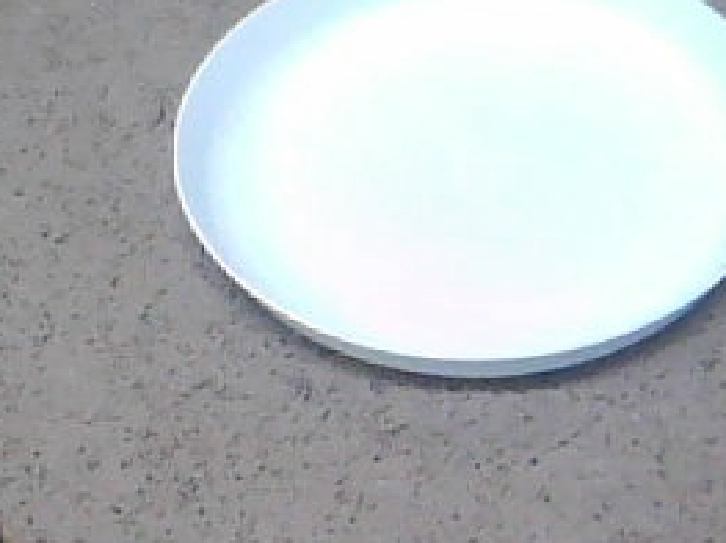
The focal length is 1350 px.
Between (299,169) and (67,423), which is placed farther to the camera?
(299,169)

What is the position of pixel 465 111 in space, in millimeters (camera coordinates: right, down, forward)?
(33, -52, 442)

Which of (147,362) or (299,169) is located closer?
(147,362)

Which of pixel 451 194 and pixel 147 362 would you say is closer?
pixel 147 362

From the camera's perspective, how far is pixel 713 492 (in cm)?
34.0

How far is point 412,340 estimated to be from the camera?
377 mm

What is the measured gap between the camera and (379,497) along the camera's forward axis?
346 mm

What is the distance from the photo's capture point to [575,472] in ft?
1.139

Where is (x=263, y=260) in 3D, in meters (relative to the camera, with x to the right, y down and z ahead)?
(-0.029, -0.003, 0.396)

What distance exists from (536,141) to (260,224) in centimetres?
9.3

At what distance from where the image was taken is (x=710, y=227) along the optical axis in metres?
0.392

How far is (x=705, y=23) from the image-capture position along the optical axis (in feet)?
1.425

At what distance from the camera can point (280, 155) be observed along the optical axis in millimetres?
431

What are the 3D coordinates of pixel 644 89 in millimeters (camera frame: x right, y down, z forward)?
(92, -59, 439)

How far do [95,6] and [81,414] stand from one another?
0.182 meters

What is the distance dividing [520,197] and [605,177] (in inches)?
1.09

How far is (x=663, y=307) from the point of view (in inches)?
14.43

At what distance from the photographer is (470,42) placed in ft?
1.519

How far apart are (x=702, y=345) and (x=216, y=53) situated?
181 millimetres

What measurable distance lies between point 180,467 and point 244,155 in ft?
0.372

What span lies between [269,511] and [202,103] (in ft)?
0.471
